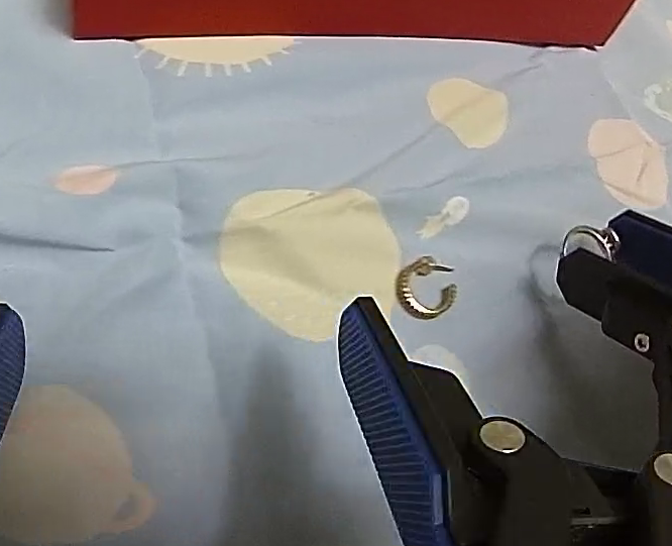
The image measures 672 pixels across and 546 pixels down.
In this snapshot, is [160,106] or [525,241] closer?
[160,106]

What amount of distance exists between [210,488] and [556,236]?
139 mm

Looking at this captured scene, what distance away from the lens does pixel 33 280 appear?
150mm

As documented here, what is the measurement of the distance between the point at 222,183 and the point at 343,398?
0.071 m

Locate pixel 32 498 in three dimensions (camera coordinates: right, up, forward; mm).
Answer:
(-67, -56, 129)

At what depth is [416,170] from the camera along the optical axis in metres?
0.202

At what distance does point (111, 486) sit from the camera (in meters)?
0.137

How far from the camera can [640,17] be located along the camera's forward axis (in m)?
0.300

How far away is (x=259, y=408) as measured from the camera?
15.6 cm

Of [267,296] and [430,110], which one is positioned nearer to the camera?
[267,296]

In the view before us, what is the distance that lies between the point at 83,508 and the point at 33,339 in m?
0.045

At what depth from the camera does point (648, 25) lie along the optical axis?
299 millimetres

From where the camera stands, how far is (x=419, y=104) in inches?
8.47

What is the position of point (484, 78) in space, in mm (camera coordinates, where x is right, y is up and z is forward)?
(61, 73, 233)

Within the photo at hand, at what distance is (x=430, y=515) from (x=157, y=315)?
0.099 m

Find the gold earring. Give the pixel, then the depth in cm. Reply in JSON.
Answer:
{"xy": [426, 289], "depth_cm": 18.5}

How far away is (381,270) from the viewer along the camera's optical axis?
184mm

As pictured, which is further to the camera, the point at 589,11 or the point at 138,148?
the point at 589,11
